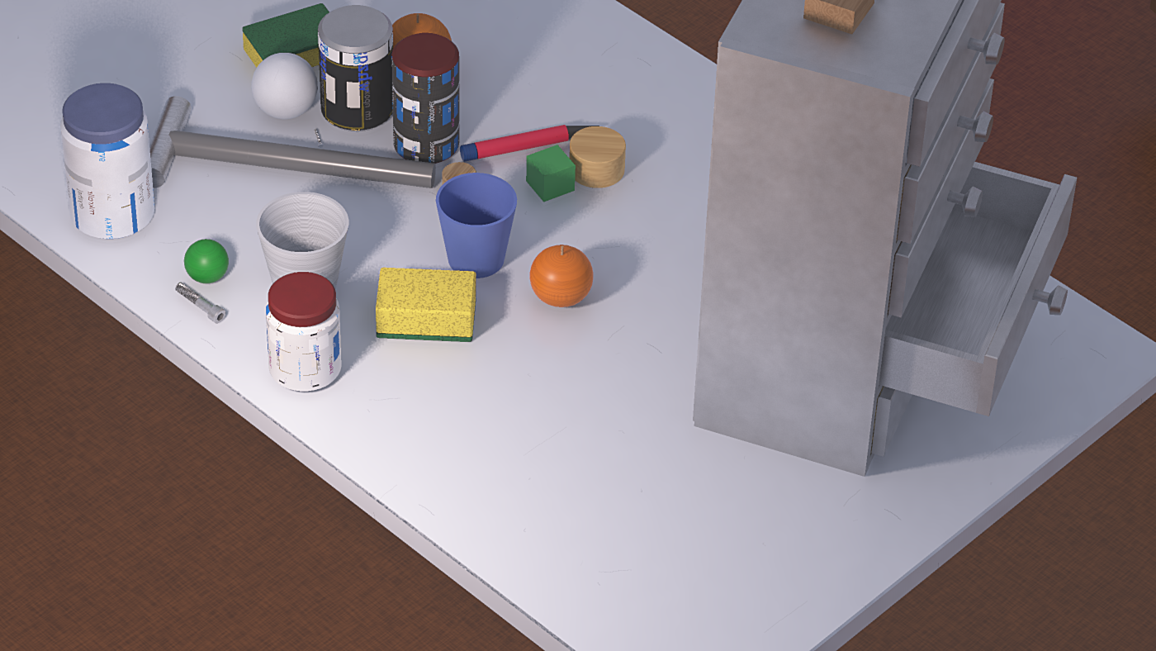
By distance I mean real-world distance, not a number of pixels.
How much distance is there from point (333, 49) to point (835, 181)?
680 mm

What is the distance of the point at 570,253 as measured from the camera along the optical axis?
326.9 cm

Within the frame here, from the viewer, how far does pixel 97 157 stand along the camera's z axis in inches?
128.60

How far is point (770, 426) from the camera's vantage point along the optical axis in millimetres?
3148

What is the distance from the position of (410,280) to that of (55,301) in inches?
45.66

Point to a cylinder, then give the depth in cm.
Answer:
[598, 156], 340.0 cm

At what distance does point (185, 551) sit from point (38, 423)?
281 millimetres

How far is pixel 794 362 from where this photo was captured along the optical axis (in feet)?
10.109

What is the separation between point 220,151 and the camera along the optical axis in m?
3.415

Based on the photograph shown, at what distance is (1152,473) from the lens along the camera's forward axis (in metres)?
4.141

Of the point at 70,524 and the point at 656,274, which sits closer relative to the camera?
the point at 656,274

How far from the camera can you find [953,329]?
3138 mm

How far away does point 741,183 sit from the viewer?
296.3 centimetres

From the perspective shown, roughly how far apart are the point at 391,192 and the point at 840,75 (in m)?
0.694

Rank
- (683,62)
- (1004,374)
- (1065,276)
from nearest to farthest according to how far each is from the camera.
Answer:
(1004,374) → (683,62) → (1065,276)

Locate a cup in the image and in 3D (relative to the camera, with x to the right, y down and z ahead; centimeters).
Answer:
(303, 235), at (-26.4, -8.7, 331.2)

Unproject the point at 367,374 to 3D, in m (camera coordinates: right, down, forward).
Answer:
(-0.197, 0.046, 3.223)

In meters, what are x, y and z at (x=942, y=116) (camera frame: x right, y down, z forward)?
(0.311, -0.178, 2.935)

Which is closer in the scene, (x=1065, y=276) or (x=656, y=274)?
(x=656, y=274)
